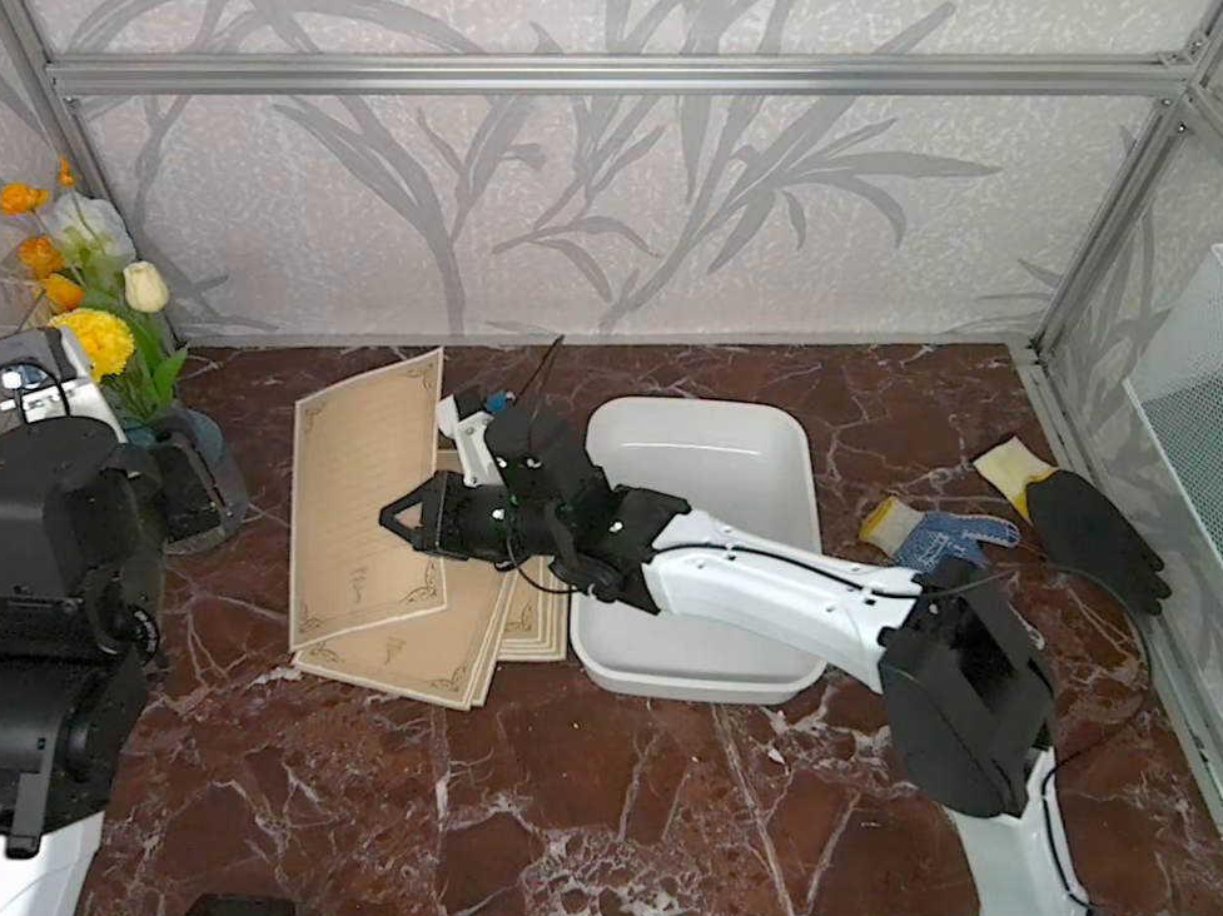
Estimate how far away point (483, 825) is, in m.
0.847
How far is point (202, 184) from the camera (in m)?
1.083
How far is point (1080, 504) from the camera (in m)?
1.061
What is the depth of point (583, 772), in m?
0.877
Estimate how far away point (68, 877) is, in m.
0.396
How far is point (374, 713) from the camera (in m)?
0.910
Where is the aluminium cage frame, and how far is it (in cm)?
(1184, 81), 95.7 cm
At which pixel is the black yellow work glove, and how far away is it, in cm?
(1109, 562), 100.6 cm
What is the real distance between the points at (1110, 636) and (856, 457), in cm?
32.2
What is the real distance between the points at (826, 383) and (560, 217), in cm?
40.4
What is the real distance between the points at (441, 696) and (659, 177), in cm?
63.4
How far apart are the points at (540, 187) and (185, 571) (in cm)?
59.4
